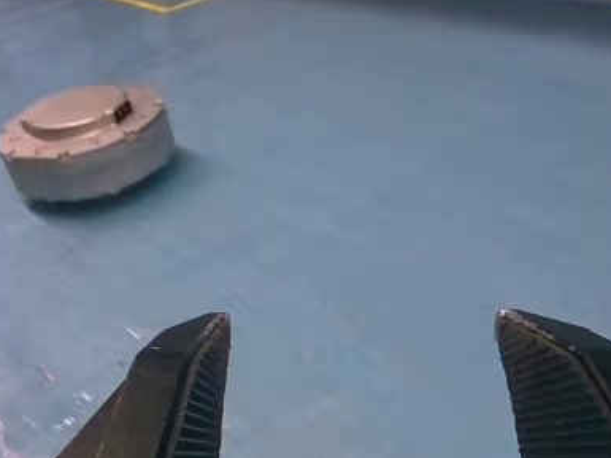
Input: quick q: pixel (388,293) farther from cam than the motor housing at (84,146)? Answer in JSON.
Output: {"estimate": false}
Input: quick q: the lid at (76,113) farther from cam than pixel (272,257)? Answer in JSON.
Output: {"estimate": true}
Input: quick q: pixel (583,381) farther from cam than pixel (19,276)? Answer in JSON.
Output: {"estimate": false}
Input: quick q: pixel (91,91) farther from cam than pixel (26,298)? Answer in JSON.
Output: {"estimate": true}
